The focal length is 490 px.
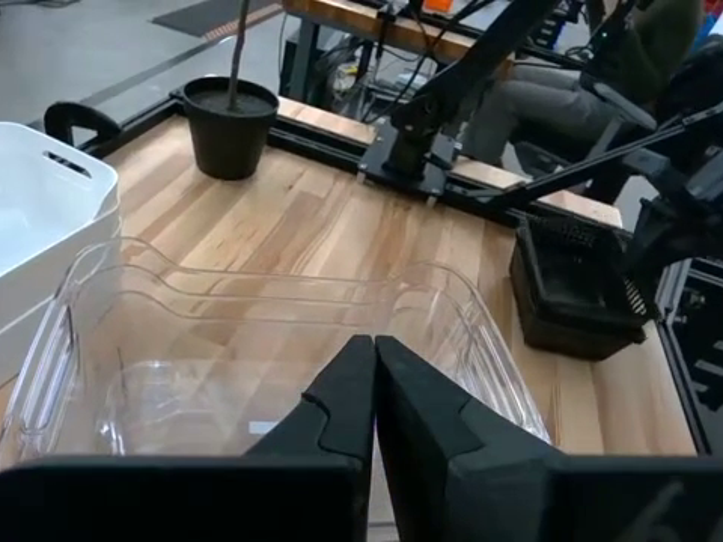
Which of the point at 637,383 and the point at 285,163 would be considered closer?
the point at 637,383

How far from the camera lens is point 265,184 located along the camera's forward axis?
2.179ft

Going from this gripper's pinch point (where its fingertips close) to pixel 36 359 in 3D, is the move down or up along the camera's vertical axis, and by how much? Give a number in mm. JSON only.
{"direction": "down", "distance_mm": 23}

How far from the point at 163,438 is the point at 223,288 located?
0.567 feet

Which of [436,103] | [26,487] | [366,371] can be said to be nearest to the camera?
[26,487]

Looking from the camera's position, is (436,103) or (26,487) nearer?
(26,487)

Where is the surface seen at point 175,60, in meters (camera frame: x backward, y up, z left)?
(-3.011, 1.326, 1.175)

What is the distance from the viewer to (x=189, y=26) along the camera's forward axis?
3.583m

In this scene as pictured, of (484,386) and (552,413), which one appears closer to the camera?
(484,386)

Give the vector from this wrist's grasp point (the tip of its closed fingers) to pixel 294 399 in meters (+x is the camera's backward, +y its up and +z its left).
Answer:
(-0.308, -0.091, 0.063)

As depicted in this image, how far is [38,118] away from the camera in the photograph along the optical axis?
220.1 cm

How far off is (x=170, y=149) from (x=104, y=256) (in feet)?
1.051

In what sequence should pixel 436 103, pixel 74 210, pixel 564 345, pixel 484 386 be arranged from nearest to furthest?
pixel 484 386, pixel 74 210, pixel 564 345, pixel 436 103

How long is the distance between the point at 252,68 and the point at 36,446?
9.756 ft

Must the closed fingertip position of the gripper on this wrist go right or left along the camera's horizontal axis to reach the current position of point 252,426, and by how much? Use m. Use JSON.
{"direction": "left", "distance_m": 0.093}

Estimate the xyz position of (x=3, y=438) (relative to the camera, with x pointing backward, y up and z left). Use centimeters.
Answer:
(-19.0, -6.9, 14.7)

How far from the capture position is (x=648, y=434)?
0.486m

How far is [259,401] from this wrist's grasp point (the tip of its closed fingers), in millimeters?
325

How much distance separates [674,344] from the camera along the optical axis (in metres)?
0.608

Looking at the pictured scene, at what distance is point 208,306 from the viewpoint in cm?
47.5

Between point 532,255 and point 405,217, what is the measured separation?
0.611 feet

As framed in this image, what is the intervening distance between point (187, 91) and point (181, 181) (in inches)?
4.68

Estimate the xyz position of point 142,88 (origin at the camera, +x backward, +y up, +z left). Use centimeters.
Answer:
(-264.7, 102.0, 122.2)

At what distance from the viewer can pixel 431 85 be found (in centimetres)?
65.2

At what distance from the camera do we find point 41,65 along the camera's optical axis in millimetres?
2599

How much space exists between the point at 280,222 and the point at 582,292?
0.366 m

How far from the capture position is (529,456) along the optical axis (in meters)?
0.058
